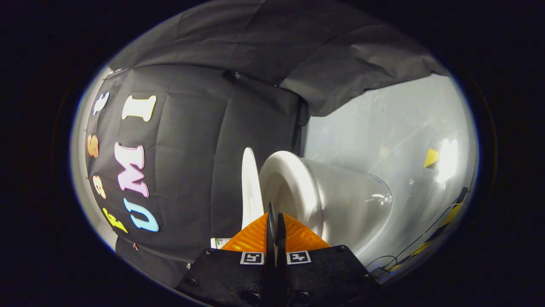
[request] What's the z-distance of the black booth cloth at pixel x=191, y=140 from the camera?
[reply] The black booth cloth at pixel x=191, y=140 sits about 60.5 cm away.
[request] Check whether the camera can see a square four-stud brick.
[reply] no
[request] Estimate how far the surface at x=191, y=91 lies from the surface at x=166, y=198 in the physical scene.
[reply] Around 71.2 cm, point to point.
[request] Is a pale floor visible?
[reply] yes
